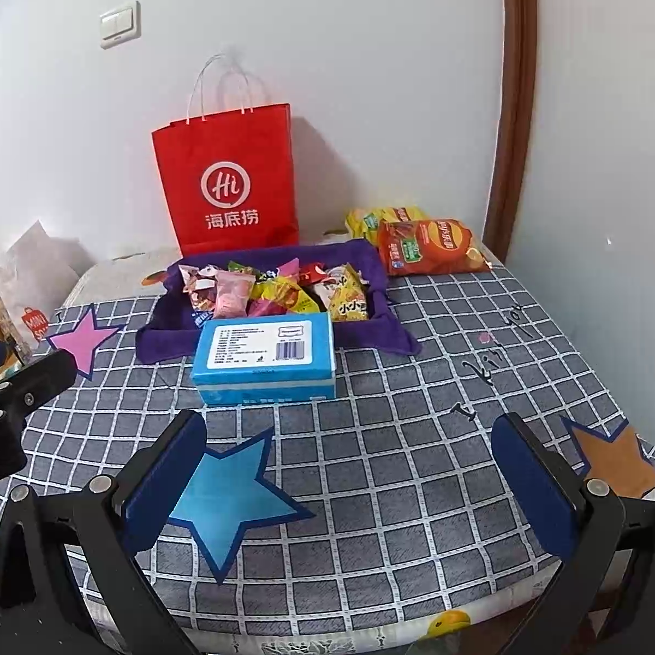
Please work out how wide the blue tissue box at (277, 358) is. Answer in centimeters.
roughly 10.0cm

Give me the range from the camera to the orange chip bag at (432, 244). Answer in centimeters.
roughly 55.4cm

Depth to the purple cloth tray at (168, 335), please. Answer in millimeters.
roughly 404mm

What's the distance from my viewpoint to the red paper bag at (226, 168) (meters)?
roughly 0.484m

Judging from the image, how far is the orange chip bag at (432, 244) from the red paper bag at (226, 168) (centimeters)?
roughly 36.9cm

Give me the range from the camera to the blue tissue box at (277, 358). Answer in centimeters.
roughly 34.5cm

